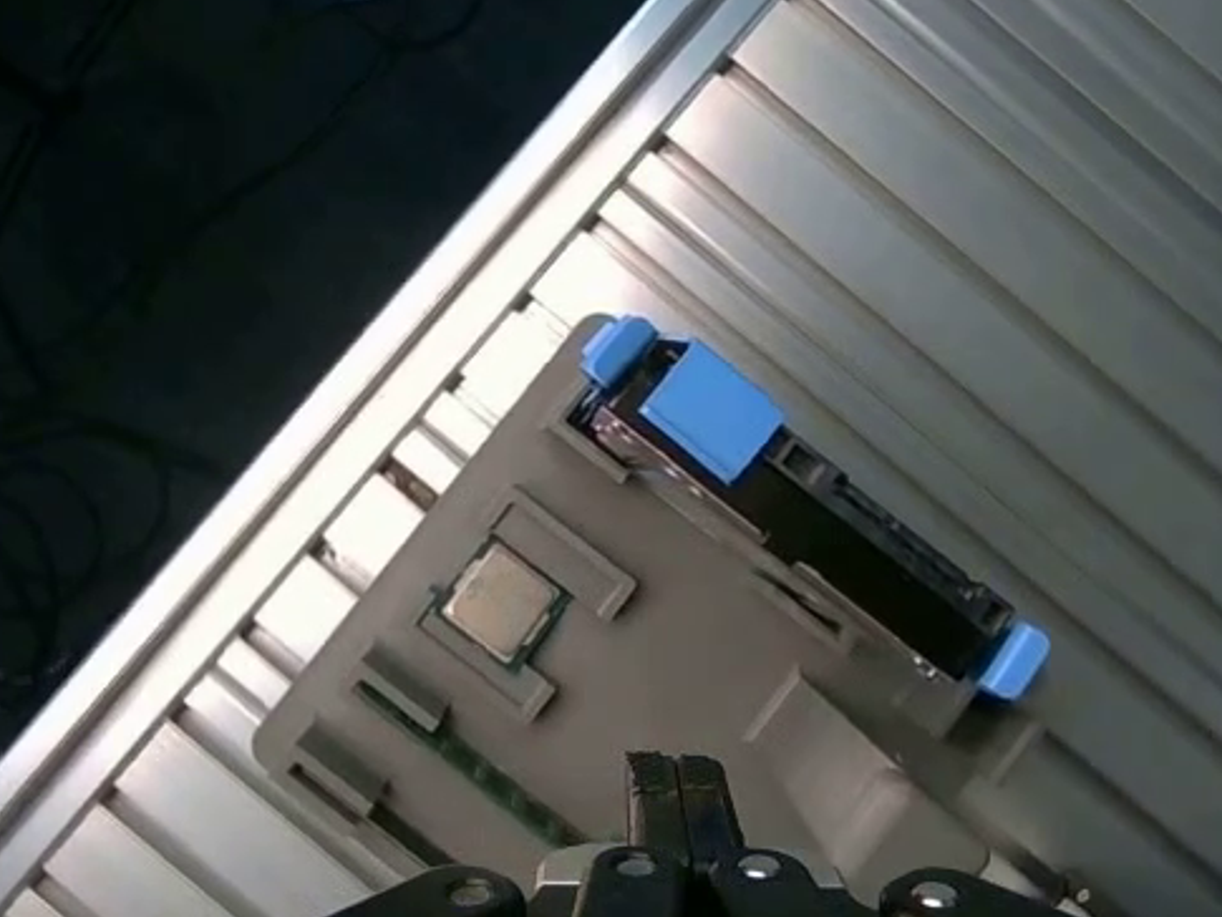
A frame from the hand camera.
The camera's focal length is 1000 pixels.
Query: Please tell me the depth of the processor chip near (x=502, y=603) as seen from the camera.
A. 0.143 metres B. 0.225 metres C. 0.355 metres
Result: C.
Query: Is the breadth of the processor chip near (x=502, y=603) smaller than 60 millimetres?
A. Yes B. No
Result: A.
